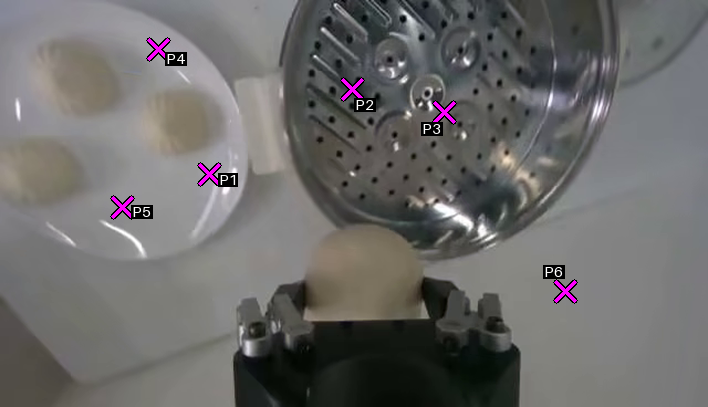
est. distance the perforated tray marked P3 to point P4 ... 34 centimetres.
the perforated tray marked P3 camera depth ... 39 centimetres.
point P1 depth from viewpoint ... 50 centimetres.
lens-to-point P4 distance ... 42 centimetres.
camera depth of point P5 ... 50 centimetres.
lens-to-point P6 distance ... 56 centimetres.
